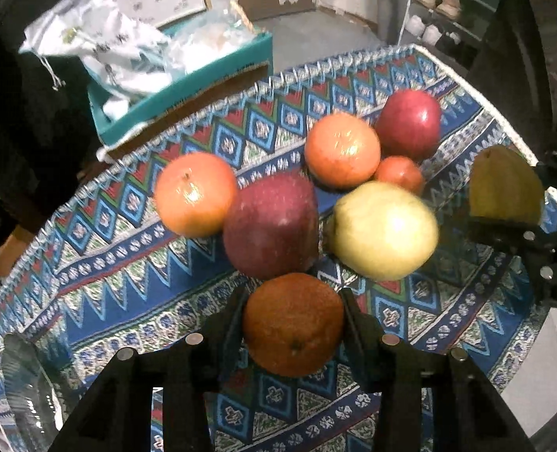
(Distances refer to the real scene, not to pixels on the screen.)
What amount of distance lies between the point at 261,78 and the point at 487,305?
19.56 inches

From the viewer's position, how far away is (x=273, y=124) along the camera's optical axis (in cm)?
22.5

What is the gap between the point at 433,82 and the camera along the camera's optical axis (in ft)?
0.82

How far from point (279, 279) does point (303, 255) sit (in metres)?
0.04

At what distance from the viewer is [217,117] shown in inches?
8.44

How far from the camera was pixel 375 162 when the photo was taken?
0.574ft

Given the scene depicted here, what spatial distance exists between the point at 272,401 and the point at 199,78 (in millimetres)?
430

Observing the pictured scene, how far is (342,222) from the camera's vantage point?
0.15 meters

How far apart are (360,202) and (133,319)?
194 millimetres

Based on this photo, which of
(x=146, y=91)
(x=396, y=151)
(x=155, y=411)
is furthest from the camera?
(x=146, y=91)

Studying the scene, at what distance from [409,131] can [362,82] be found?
0.408ft

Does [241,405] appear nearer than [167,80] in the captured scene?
Yes

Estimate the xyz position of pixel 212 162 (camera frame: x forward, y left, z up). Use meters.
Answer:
(0.168, 0.049, 0.047)

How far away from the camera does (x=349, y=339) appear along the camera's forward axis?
0.280 ft

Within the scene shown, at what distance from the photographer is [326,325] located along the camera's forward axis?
8.4 centimetres

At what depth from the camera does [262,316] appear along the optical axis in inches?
3.44

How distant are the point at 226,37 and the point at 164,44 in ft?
0.48

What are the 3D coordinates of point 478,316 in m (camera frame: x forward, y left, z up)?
(0.143, -0.172, -0.077)

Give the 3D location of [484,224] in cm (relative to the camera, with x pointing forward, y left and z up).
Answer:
(10.1, -11.8, 0.2)

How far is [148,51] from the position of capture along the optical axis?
12.13 inches

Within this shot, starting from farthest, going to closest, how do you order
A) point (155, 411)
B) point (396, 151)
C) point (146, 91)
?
point (146, 91) > point (396, 151) > point (155, 411)

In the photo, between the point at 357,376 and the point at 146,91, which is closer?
the point at 357,376
